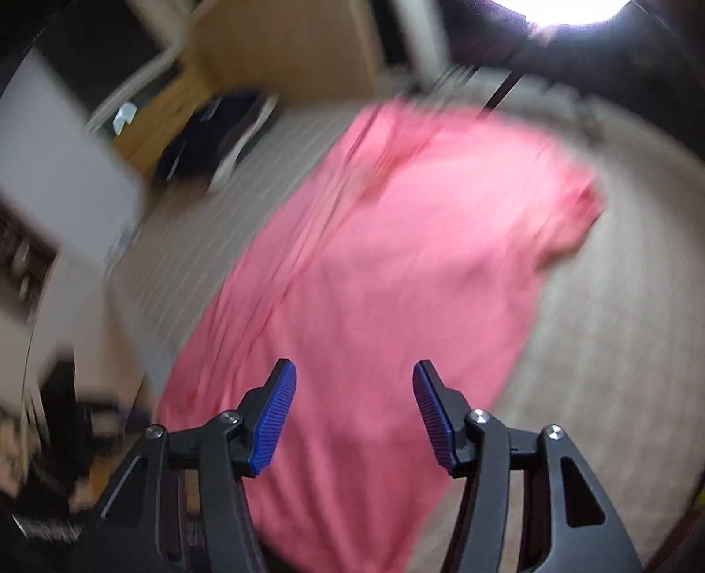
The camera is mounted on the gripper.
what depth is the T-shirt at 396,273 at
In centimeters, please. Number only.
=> 25.1
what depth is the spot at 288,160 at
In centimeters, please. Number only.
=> 42.8
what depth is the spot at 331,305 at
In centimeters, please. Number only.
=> 26.3
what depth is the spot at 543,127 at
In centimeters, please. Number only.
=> 27.8
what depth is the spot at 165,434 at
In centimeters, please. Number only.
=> 6.2
